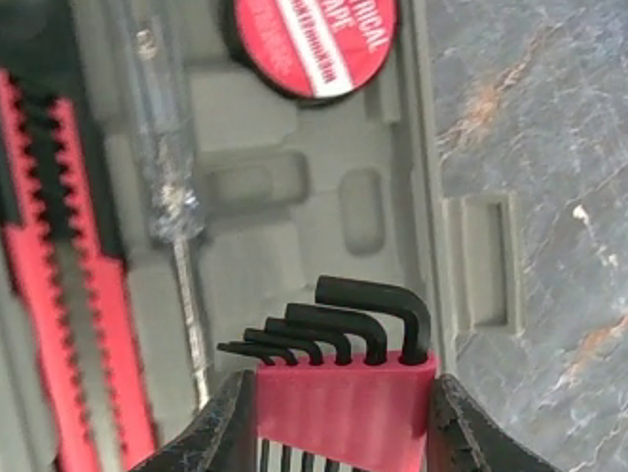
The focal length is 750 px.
Which is closer to the camera if you compare the spot at (74, 361) and the spot at (262, 419)? Tell me briefly. -> Pretty sure it's the spot at (262, 419).
what is distance between the spot at (44, 126) and the spot at (221, 80)
Tell me briefly. -> Close to 4.4 centimeters.
How far from the camera would you say the spot at (532, 10) is? Tell me briefly. -> I'd say 24.6 centimeters.
Camera distance of the spot at (249, 6)? Tell me briefly. -> The spot at (249, 6) sits about 18.8 centimeters away.
depth check: the spot at (44, 126) vs the spot at (312, 124), which is farther
Tell me briefly. -> The spot at (312, 124) is further away.
